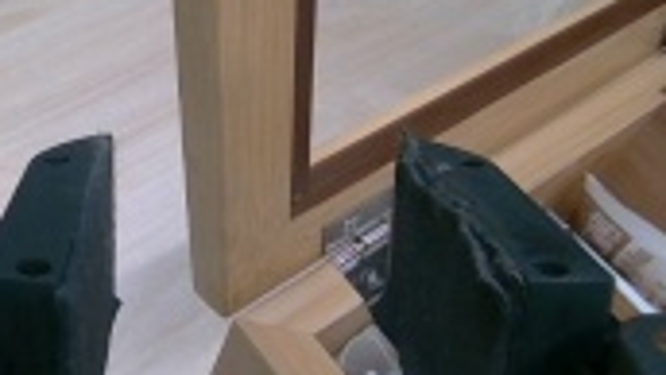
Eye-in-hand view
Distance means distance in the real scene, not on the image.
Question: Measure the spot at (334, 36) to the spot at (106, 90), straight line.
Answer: Just about 15.0 cm.

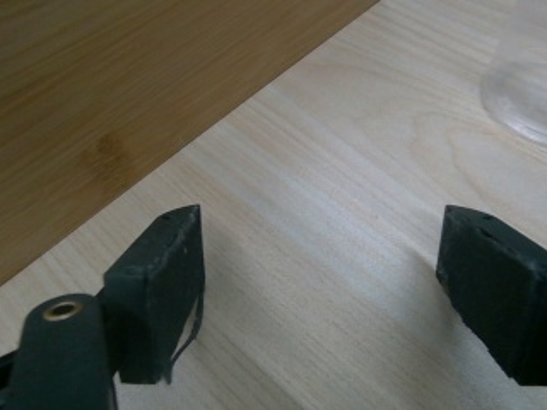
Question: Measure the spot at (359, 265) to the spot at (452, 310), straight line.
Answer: Just about 2.7 cm.

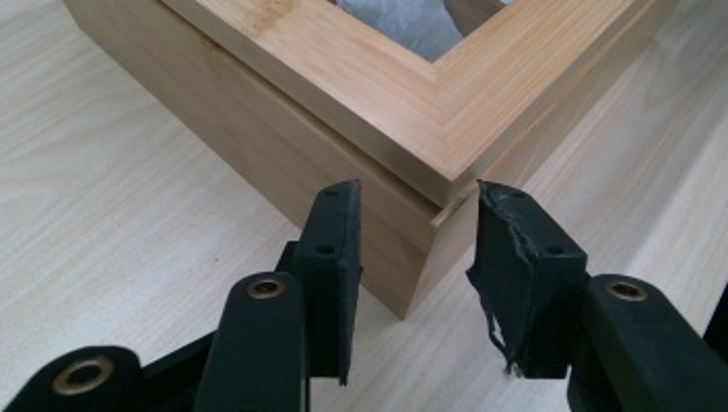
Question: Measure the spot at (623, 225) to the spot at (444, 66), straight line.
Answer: Just about 13.3 cm.

